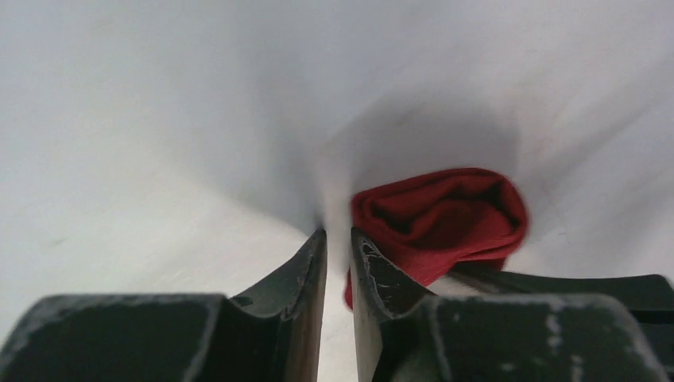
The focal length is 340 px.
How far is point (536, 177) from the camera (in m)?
0.174
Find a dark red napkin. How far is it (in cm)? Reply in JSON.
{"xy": [443, 218], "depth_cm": 14.6}
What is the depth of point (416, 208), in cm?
14.4
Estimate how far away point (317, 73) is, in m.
0.097
